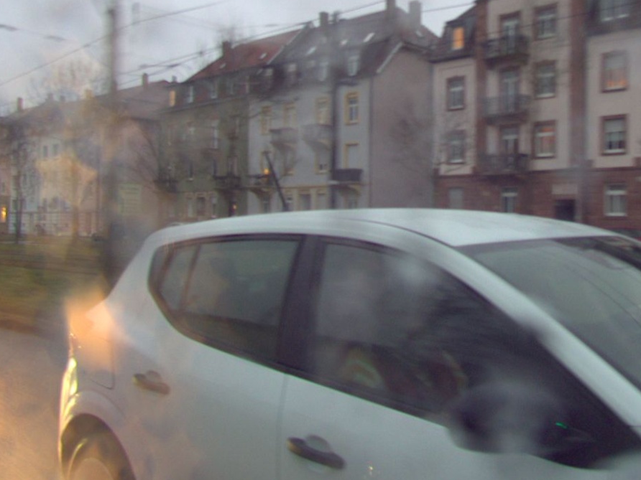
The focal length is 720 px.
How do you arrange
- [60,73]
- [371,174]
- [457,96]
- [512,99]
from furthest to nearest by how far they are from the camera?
[371,174] → [457,96] → [512,99] → [60,73]

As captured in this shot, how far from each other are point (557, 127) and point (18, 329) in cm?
3503

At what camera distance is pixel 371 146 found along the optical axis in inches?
1989

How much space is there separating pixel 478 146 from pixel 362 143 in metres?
10.4

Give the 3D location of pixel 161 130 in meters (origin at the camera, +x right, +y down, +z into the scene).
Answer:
(-15.22, -10.46, 71.39)

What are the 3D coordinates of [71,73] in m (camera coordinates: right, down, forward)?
(-11.98, -7.95, 36.15)

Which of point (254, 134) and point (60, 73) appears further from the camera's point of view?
point (254, 134)

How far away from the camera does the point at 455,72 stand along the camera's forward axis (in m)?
45.2

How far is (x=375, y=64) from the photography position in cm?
5151

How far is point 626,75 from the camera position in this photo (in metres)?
36.8

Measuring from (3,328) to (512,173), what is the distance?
35.5 m

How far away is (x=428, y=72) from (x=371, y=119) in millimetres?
7464

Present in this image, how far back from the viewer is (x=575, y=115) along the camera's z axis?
3871 cm

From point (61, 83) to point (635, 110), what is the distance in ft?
97.3

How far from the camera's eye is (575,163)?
38.7m

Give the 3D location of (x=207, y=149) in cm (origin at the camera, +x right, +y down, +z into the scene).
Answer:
(-997, -796, 6570)

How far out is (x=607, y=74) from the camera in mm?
37831

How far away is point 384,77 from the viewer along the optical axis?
51.1 m

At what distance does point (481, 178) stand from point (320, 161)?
52.8ft

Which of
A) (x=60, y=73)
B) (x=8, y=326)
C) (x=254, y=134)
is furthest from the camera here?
(x=254, y=134)

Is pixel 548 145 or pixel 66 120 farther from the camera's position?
pixel 548 145

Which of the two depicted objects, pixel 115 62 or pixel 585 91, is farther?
pixel 585 91

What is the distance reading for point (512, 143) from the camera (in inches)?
1658
